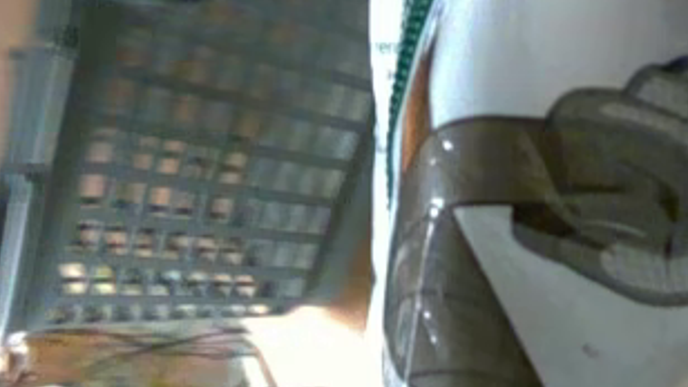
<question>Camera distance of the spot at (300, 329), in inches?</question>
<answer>roughly 30.0 in</answer>
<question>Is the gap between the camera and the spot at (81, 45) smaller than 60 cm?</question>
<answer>yes</answer>
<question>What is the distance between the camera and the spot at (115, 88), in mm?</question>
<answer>roughly 516 mm</answer>
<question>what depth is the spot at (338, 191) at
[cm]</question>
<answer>roughly 65.6 cm</answer>
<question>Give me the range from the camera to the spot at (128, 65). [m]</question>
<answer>roughly 0.512 m</answer>
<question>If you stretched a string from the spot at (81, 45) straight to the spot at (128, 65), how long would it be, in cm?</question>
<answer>roughly 3.3 cm</answer>
